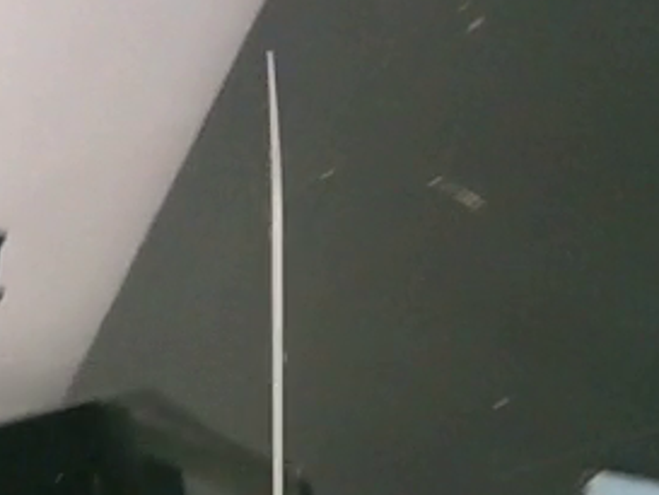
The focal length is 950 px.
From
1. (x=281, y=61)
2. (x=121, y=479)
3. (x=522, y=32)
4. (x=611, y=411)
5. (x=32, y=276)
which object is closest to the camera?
(x=121, y=479)

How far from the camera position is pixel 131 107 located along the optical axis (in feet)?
2.49

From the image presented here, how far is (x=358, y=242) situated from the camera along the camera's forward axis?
19.43 inches

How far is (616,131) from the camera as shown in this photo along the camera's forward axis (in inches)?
15.30

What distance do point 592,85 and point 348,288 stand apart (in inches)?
6.00

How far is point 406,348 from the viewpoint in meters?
0.43

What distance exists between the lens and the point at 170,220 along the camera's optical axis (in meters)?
0.69

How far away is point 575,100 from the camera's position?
0.41 m

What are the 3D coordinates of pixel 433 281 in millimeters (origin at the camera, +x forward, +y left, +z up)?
(434, -46, -15)

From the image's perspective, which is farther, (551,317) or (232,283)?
(232,283)

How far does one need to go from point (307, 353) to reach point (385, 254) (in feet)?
0.21

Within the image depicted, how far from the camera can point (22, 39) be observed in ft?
2.32

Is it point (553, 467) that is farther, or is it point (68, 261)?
point (68, 261)

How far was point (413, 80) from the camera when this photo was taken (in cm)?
52.0

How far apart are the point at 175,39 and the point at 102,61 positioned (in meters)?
0.07

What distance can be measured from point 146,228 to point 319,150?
259 mm

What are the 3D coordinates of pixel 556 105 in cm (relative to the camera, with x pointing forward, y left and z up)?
(42.2, -9.8, 6.2)

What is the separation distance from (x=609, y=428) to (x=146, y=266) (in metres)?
0.43

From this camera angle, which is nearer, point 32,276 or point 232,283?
point 232,283

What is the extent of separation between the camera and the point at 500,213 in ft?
1.38

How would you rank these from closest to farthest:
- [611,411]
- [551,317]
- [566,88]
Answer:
[611,411] < [551,317] < [566,88]

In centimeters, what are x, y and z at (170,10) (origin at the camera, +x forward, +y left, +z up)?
(76.4, 13.0, 19.3)

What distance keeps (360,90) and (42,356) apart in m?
0.36
